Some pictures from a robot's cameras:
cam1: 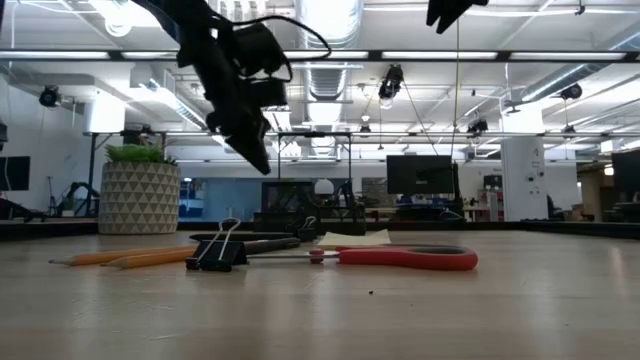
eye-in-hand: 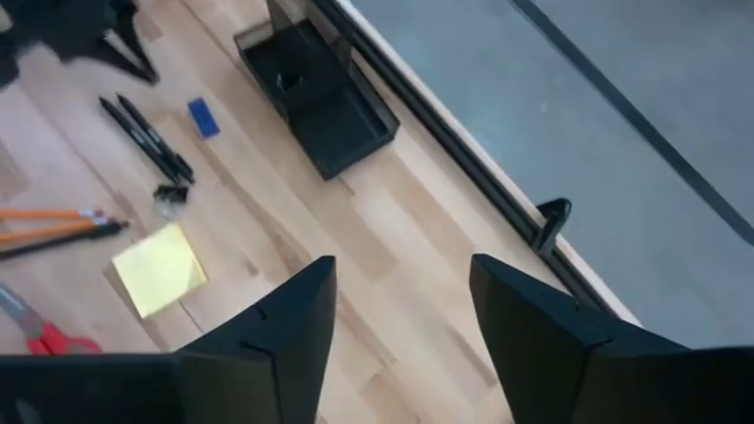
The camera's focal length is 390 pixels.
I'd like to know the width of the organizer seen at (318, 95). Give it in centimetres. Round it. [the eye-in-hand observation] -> 10 centimeters
